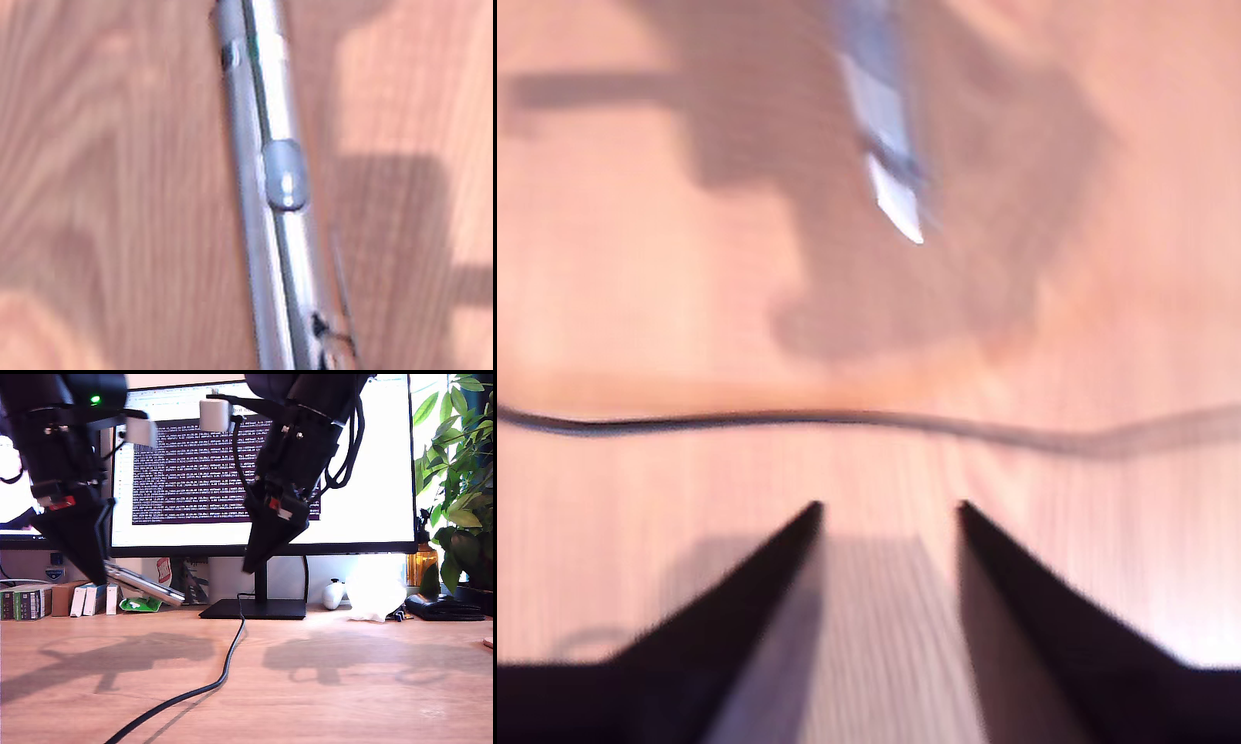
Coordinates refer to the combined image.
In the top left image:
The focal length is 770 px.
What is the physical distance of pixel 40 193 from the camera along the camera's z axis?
0.239 m

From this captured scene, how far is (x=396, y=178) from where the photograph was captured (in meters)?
0.212

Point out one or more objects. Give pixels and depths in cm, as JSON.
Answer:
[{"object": "metallic laser pointer", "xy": [282, 263], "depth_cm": 12.1}]

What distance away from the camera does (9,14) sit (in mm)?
242

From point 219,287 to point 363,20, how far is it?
0.086 m

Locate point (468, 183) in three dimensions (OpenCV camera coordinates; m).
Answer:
(0.060, -0.001, 0.207)

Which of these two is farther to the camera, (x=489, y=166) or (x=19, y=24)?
(x=19, y=24)

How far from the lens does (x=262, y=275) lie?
0.122m

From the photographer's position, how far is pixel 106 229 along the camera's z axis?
0.234m

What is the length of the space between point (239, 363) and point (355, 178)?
6.4 cm

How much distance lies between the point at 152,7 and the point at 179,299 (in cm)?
8.6

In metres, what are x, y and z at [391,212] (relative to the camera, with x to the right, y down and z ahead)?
(0.040, 0.008, 0.212)

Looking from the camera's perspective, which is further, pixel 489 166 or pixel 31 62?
pixel 31 62

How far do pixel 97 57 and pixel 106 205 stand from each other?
0.044 m

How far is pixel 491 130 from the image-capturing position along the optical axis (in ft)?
0.675

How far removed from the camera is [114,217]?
0.233m

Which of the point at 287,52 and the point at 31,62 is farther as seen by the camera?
the point at 31,62

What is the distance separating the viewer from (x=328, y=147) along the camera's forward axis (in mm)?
217
